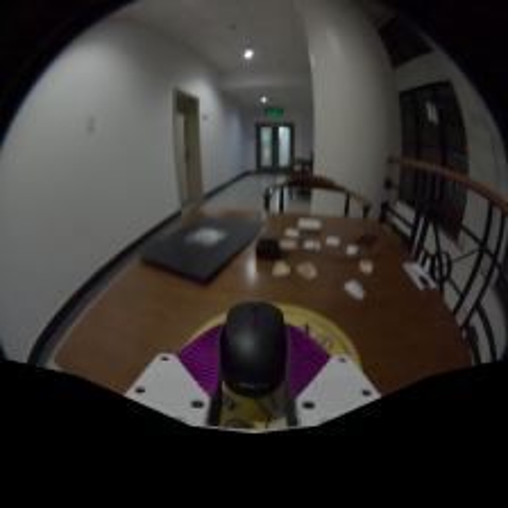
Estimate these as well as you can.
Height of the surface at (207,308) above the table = 0 centimetres.
